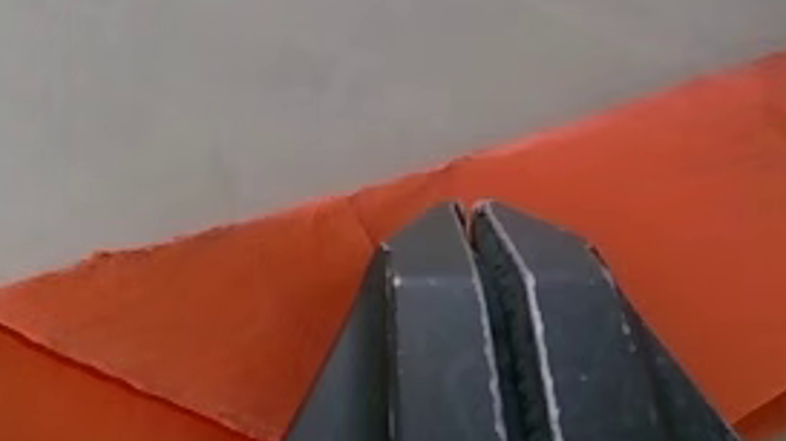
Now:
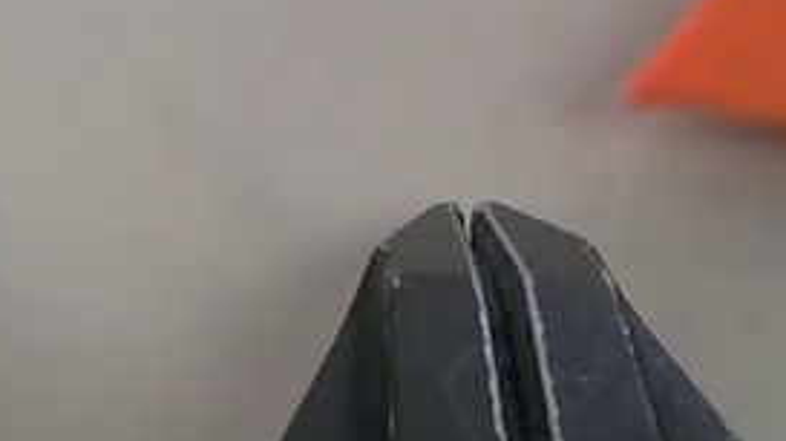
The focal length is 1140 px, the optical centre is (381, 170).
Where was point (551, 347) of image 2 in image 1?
on the gripper
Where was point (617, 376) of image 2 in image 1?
on the gripper
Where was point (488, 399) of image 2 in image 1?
on the gripper
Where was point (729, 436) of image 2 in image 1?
on the gripper
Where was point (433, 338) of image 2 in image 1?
on the gripper
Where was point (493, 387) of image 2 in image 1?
on the gripper
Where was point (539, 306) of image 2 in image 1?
on the gripper
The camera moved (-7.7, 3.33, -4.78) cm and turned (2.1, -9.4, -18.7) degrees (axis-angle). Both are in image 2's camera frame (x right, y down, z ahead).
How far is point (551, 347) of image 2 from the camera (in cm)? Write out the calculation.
Match in image 1: it moves with the camera, so can't triangulate
Depth by eye: about 6.9 cm
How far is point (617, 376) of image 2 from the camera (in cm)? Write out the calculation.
Match in image 1: it moves with the camera, so can't triangulate
Depth by eye: about 6.8 cm
